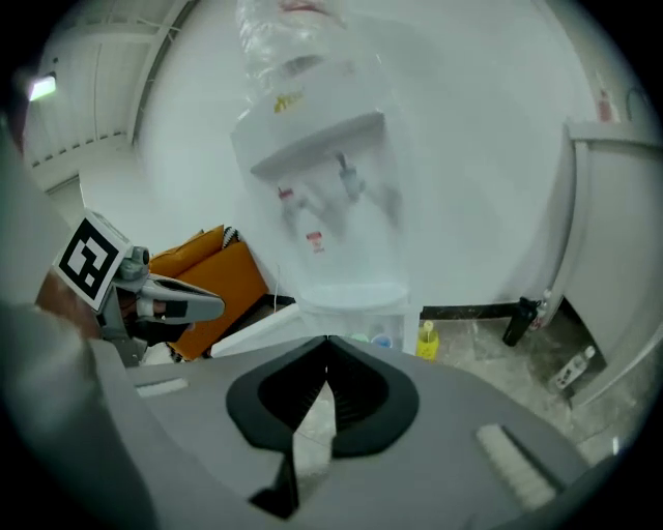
What depth would a depth sensor at the camera report for point (241, 278)?
a) 91.6 centimetres
b) 188.1 centimetres
a)
depth of the yellow bottle at (427, 340)
a) 90.6 centimetres
b) 28.0 centimetres
c) 50.3 centimetres
d) 163.0 centimetres
c)
what is distance between point (248, 269) and the yellow bottle at (427, 340)
a) 102.8 centimetres
b) 52.3 centimetres
c) 144.1 centimetres
d) 73.3 centimetres
a)
camera to point (248, 269) distance pls
a) 206.6 centimetres
b) 94.2 centimetres
b)
camera to point (298, 352) distance pls
a) 4.0 centimetres
b) 8.4 centimetres
c) 5.8 centimetres
b)
